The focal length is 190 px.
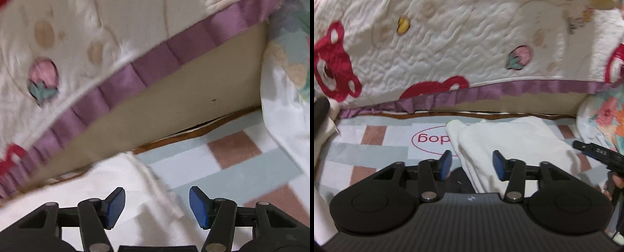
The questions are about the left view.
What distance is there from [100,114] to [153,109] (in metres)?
0.089

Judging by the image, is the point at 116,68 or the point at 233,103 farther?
the point at 233,103

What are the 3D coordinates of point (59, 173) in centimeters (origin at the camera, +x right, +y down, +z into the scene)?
(-20.8, 9.8, 38.1)

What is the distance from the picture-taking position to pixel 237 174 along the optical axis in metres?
0.228

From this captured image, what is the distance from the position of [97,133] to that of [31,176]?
0.204m

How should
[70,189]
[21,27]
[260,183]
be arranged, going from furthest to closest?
[70,189], [21,27], [260,183]

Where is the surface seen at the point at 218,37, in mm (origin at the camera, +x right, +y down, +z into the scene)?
(92, -132, 260)

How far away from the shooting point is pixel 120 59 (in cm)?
28.0

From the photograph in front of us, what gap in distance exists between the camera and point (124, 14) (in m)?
0.253

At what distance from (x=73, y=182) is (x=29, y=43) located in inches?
10.70

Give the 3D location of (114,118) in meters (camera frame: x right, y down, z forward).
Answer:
(-0.069, -0.014, 0.331)

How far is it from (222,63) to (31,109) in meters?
0.344

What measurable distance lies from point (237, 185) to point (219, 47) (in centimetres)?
21.0

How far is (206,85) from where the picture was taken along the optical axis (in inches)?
12.64

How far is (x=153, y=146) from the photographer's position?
347mm

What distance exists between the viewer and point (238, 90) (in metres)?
0.332

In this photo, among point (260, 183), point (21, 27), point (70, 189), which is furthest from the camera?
point (70, 189)

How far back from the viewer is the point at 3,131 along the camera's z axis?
32.2cm

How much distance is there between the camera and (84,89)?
0.300 metres

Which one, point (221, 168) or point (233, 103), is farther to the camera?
point (233, 103)

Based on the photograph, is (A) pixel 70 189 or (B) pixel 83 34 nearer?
(B) pixel 83 34

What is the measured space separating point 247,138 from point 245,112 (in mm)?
71

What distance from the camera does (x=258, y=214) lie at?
0.074 meters
